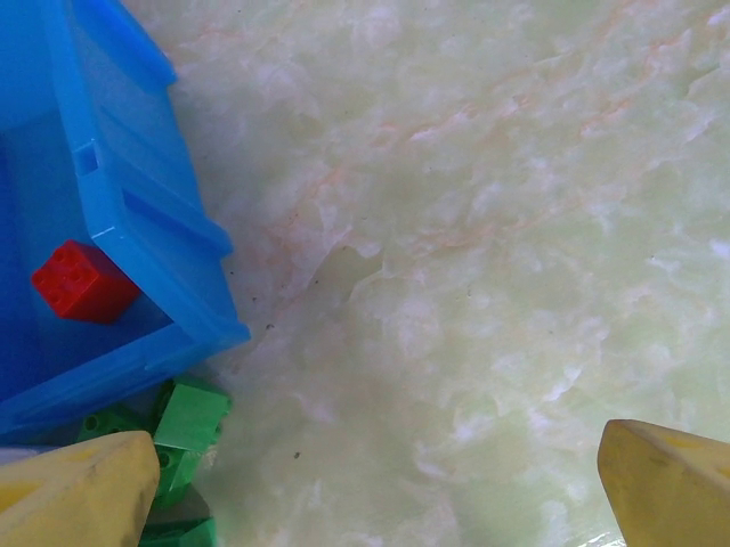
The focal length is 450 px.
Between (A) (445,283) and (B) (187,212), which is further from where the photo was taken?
(A) (445,283)

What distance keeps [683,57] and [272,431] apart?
31.2 cm

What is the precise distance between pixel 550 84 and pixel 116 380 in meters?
0.285

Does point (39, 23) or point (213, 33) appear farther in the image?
point (213, 33)

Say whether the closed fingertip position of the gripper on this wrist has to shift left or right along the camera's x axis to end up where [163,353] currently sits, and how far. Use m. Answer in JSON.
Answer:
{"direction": "left", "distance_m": 0.097}

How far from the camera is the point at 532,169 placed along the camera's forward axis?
0.250m

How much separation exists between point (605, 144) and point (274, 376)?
0.226m

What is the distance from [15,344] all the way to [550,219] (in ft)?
1.031

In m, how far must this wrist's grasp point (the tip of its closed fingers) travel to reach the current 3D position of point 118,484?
0.050

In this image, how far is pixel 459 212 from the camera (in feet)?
0.825

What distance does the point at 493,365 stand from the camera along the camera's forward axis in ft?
0.754

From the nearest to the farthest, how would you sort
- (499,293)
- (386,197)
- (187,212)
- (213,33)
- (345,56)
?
(187,212)
(499,293)
(386,197)
(345,56)
(213,33)

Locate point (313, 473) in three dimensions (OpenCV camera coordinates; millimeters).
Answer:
(-29, 105, 233)

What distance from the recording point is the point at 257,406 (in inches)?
9.71

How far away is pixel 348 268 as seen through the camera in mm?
256

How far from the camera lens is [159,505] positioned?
230 millimetres

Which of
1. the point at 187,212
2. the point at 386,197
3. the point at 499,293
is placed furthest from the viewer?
the point at 386,197

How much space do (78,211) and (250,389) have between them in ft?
0.564

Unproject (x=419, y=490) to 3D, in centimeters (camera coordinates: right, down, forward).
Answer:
(2.6, 10.9, 22.2)

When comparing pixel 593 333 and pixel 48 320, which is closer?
pixel 593 333

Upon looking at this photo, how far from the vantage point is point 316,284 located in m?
0.257

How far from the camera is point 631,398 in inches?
8.47

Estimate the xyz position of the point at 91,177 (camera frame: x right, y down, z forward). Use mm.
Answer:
(-102, -36, 162)

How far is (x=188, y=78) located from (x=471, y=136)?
199 mm

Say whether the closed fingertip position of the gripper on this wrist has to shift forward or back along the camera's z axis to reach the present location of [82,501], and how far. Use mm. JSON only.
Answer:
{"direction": "back", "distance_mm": 20}

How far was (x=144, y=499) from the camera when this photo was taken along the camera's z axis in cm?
9.0

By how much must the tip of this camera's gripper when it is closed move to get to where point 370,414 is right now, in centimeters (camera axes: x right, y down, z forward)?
(-0.1, 3.8, 14.2)
